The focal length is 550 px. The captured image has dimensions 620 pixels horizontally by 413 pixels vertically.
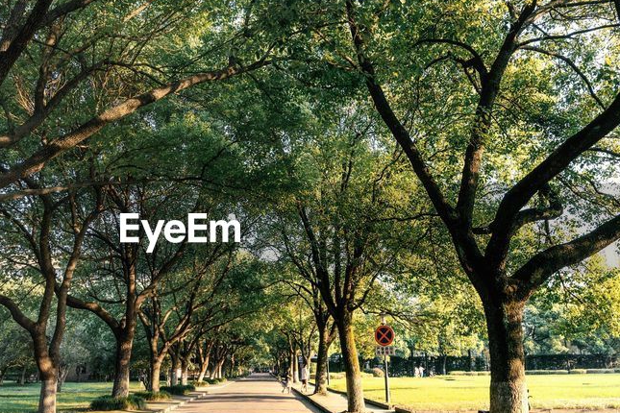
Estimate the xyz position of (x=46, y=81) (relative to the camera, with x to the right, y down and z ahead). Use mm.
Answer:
(-5408, -2556, 11125)

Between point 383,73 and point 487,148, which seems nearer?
point 383,73

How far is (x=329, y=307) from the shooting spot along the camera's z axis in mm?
22183

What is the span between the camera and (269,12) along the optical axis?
8.81 meters

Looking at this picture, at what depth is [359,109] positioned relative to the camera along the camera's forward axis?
1641cm

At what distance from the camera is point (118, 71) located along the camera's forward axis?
13.3m

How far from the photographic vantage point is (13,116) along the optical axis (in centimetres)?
1394

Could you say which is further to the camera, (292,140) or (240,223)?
(240,223)

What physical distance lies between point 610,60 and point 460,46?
14.4ft

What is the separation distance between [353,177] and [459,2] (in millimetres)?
10301

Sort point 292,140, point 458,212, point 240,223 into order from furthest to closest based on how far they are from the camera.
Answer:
point 240,223 > point 292,140 > point 458,212

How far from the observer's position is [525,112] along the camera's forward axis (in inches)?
443

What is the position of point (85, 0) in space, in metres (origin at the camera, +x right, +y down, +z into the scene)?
(-3.40, -3.09, 8.26)

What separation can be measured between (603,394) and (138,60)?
28.0m

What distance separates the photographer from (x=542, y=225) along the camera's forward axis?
11.8 meters

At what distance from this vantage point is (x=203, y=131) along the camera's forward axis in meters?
14.3

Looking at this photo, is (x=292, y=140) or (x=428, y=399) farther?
(x=428, y=399)

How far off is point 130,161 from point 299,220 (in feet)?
30.4

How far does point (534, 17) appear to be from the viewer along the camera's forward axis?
9.92m

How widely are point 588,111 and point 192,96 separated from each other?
8.90 m

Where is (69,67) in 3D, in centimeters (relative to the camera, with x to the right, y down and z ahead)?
(-601, -344, 1359)

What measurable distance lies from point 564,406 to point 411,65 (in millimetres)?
15554

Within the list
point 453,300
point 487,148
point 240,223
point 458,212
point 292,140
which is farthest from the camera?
point 240,223
